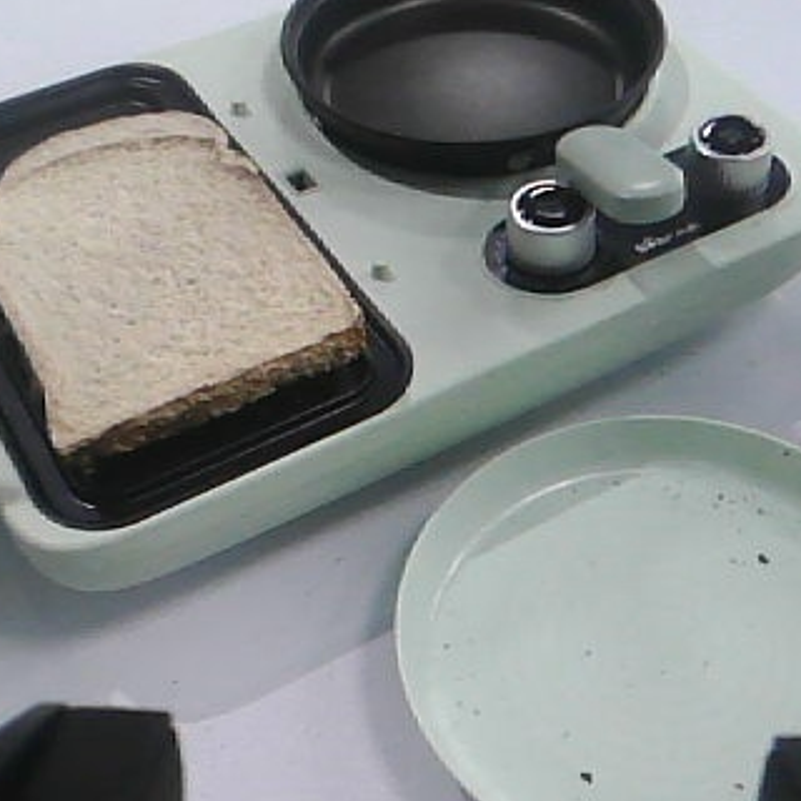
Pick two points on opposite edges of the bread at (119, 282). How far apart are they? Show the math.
Physical size ~ 10.3 cm
Opposite edges: (13, 325), (287, 215)
Size in pixels = sqrt((287 - 13)**2 + (325 - 215)**2) = 295 px
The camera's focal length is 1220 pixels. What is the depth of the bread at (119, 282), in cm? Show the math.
Distance from the camera = focal length * physical size / size in pixels = 1220 * 10.3 / 295 = 42.6 cm
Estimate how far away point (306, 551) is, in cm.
45.9
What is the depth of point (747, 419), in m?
0.498
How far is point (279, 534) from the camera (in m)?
0.464
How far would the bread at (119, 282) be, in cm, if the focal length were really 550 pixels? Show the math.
Distance from the camera = focal length * physical size / size in pixels = 550 * 10.3 / 295 = 19.2 cm
